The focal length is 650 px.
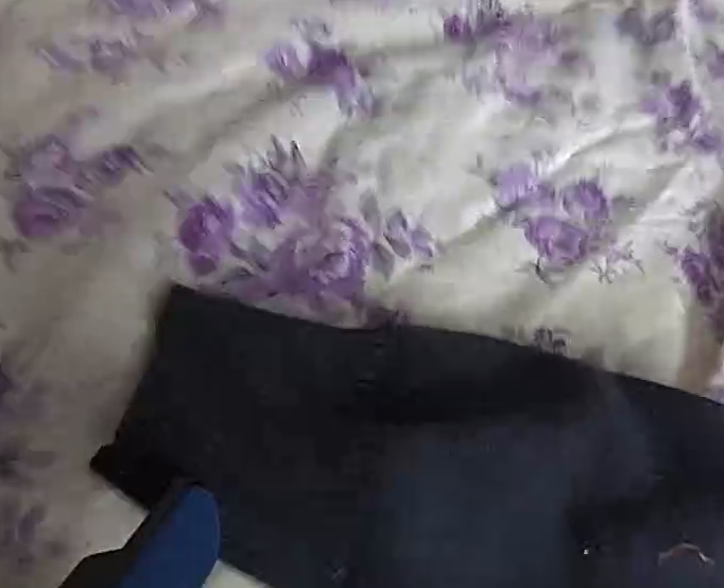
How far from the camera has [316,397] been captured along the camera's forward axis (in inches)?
6.18

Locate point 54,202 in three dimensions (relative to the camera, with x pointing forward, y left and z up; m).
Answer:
(0.182, 0.095, 0.027)

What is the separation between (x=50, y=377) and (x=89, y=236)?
4.5 cm

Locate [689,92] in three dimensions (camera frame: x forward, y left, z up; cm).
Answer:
(27.7, -15.5, 10.0)

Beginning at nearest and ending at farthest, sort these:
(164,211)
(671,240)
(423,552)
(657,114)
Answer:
1. (423,552)
2. (164,211)
3. (671,240)
4. (657,114)

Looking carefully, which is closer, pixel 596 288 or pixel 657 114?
pixel 596 288

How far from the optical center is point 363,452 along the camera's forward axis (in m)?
0.149

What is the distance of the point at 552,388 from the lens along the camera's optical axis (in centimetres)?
16.5

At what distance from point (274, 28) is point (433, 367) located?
0.163 metres

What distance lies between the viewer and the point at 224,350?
162 mm

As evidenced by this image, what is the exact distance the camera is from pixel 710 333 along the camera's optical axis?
19.0 cm

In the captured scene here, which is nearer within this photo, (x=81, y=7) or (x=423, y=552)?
(x=423, y=552)

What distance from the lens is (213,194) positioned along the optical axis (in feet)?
0.637

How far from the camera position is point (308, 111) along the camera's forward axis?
0.224 metres

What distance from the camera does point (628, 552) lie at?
14.0 cm

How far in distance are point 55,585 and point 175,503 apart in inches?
2.16

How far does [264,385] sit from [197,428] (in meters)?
0.020

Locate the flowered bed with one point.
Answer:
[601, 158]
